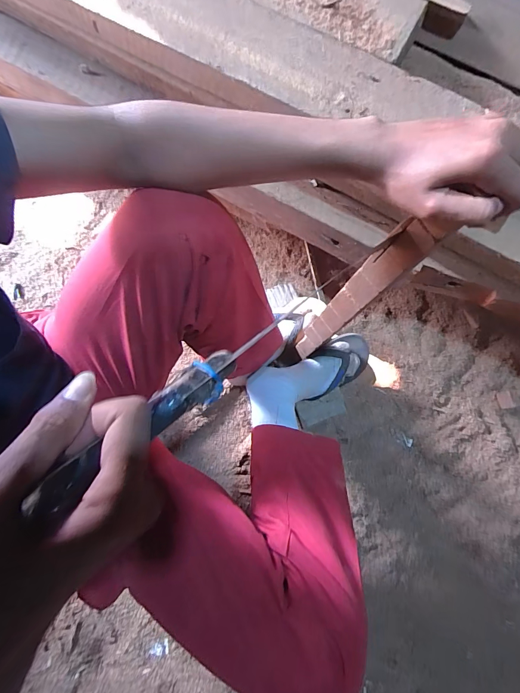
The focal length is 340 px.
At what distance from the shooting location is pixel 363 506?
2.594ft

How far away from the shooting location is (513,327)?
846 mm

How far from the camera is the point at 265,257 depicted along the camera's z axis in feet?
2.98

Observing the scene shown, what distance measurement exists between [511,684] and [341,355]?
2.574 feet

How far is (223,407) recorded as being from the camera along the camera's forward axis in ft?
2.75

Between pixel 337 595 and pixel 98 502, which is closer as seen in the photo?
pixel 98 502

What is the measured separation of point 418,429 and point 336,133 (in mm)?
724

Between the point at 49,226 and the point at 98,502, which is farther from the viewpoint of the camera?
the point at 49,226

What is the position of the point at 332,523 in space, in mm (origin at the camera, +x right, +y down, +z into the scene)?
(108, 265, 505)

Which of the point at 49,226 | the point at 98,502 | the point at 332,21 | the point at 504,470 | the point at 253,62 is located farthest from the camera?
the point at 49,226

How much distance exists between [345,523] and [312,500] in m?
0.06

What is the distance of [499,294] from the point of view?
0.66 meters

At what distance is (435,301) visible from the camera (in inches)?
34.50

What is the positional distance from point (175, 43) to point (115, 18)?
0.380 feet

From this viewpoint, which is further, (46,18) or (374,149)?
(46,18)

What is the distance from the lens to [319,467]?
566 mm

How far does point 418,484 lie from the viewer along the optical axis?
805 millimetres

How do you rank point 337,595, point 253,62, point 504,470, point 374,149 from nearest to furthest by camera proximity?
point 374,149 → point 337,595 → point 253,62 → point 504,470

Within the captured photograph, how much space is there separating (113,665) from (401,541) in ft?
2.16

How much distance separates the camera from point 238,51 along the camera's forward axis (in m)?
0.54

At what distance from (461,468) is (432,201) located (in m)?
0.76

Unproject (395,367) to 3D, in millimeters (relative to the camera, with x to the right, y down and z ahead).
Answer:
(341, 54, 854)

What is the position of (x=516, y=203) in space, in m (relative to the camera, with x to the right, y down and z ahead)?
(0.198, -0.110, 0.261)
